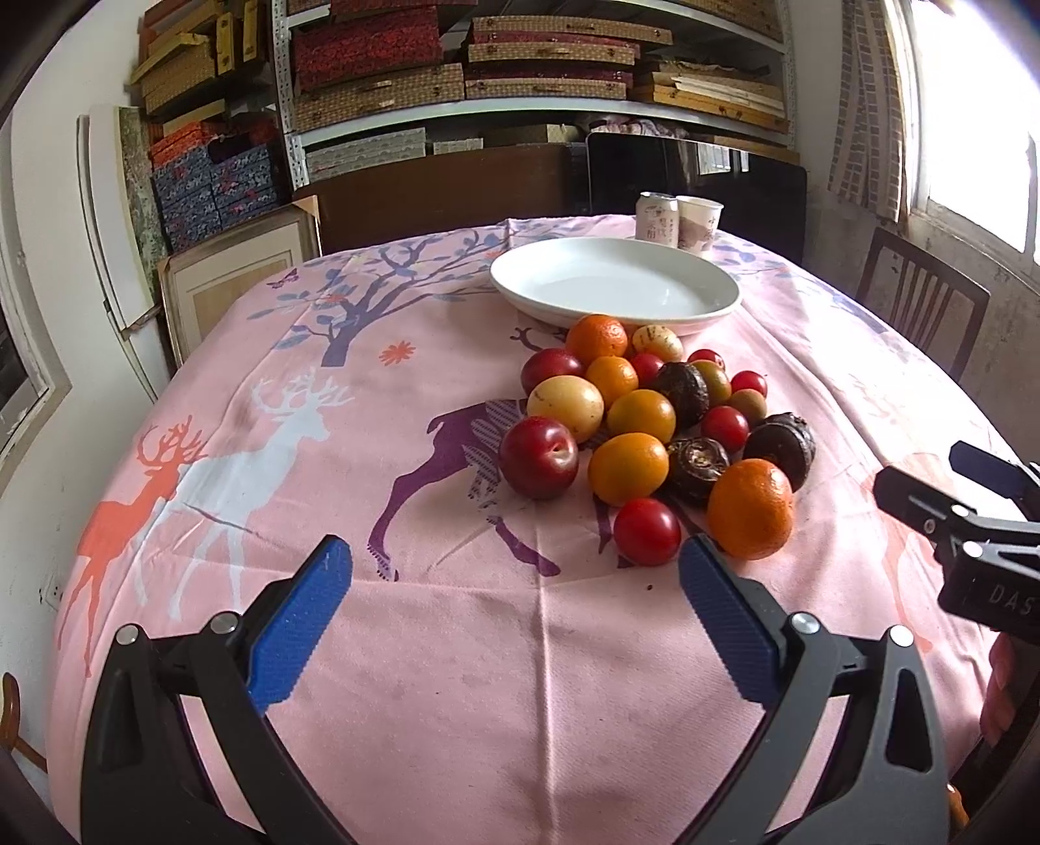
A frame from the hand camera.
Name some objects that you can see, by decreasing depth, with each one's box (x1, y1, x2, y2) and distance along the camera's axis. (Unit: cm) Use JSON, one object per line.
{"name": "paper cup", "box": [677, 196, 723, 252], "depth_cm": 47.3}
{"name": "white plate", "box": [490, 237, 741, 335], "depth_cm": 42.0}
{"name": "pale yellow round fruit", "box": [631, 326, 685, 362], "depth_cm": 26.1}
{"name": "orange fruit", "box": [565, 315, 629, 367], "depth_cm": 25.8}
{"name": "red cherry tomato", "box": [731, 370, 768, 397], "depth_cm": 24.4}
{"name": "orange fruit", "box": [585, 356, 638, 409], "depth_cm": 23.7}
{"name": "dark brown dried mushroom", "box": [649, 362, 710, 431], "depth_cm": 22.2}
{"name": "pale yellow round fruit", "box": [526, 375, 604, 443], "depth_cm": 21.5}
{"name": "orange fruit", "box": [606, 389, 676, 443], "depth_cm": 21.1}
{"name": "red cherry tomato", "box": [701, 406, 750, 453], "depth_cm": 21.0}
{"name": "dark brown dried mushroom", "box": [666, 437, 729, 506], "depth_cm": 19.2}
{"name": "orange fruit", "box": [588, 432, 669, 507], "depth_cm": 18.4}
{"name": "dark brown dried mushroom", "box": [743, 412, 816, 491], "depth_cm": 17.8}
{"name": "red cherry tomato", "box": [614, 498, 682, 566], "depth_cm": 16.3}
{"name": "orange fruit", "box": [707, 458, 794, 560], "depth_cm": 14.7}

